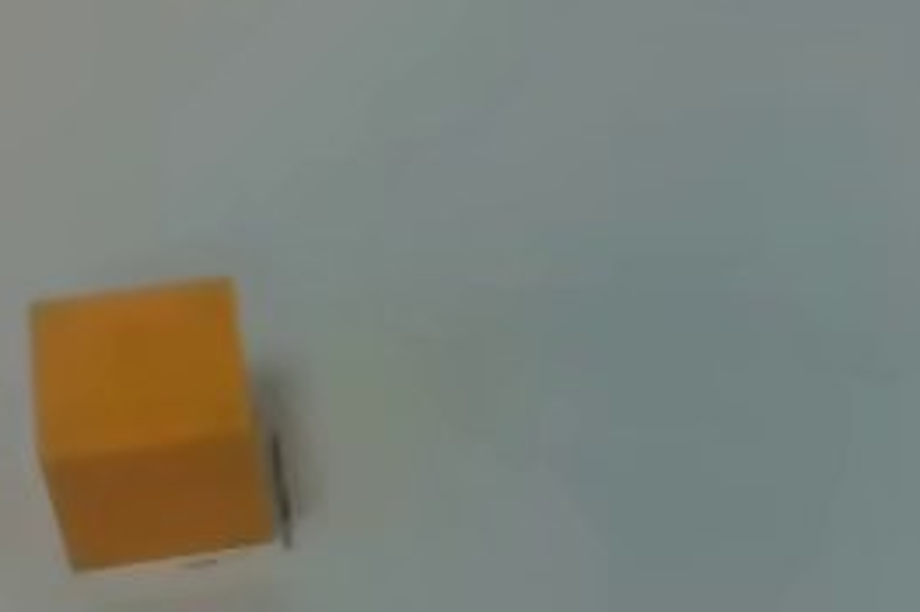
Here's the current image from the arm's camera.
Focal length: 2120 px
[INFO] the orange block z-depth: 411 mm.
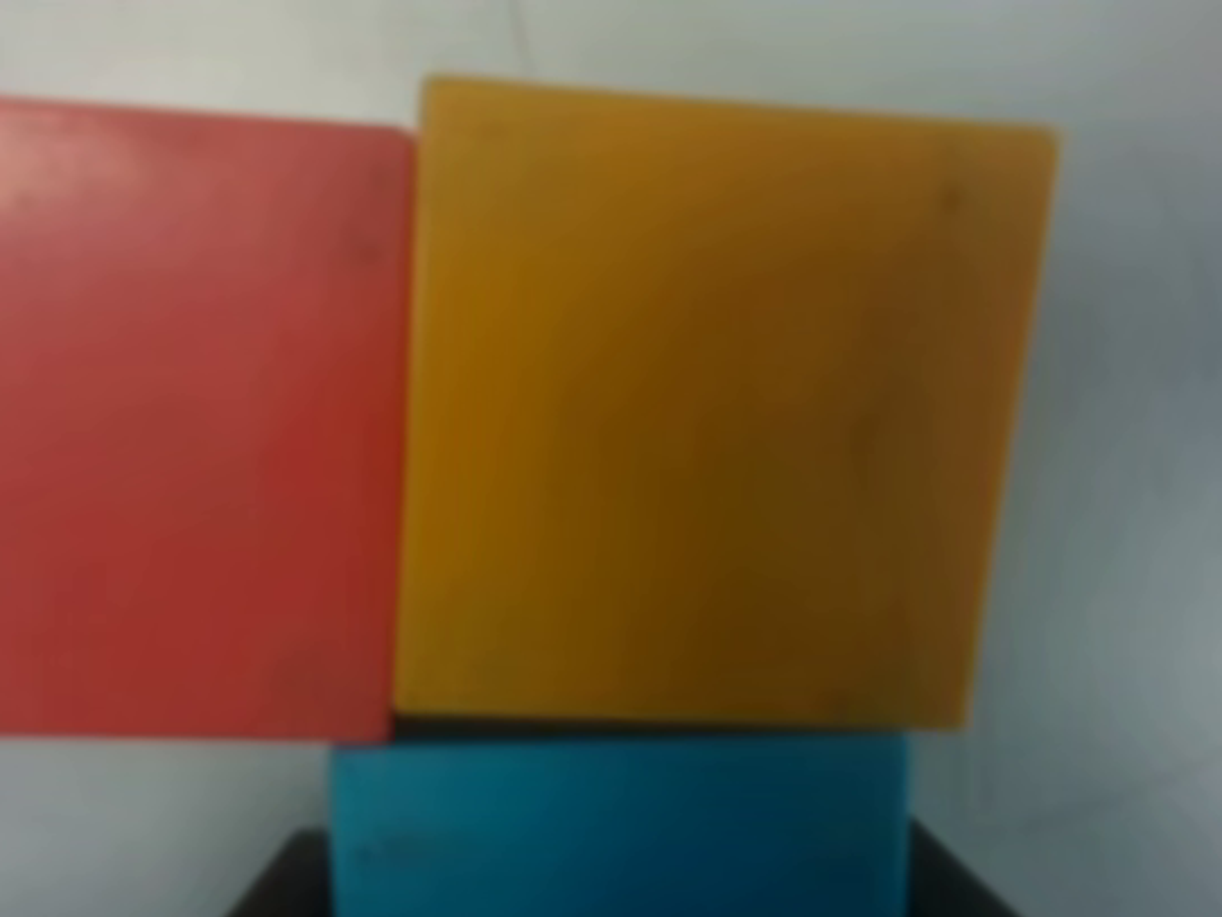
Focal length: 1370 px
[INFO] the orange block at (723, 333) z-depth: 87 mm.
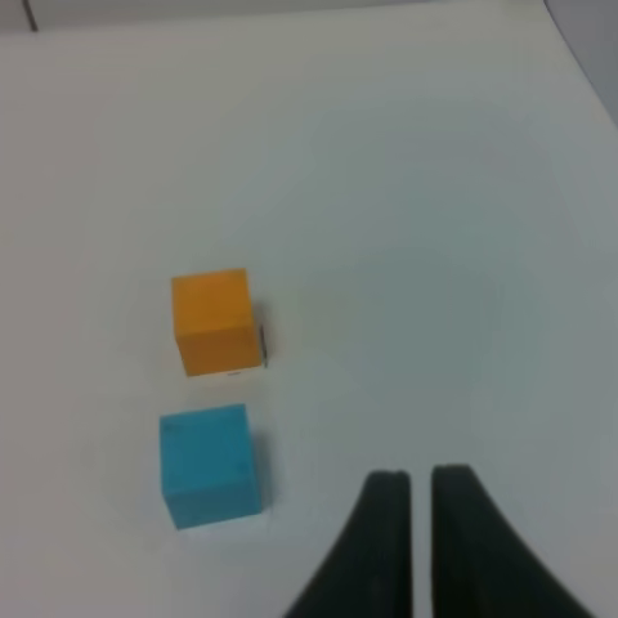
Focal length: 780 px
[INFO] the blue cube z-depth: 360 mm.
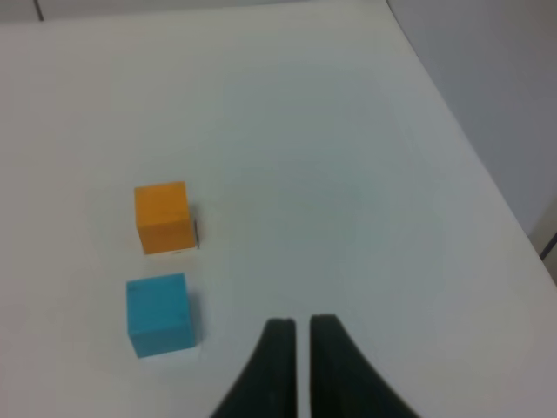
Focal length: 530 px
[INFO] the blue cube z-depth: 359 mm.
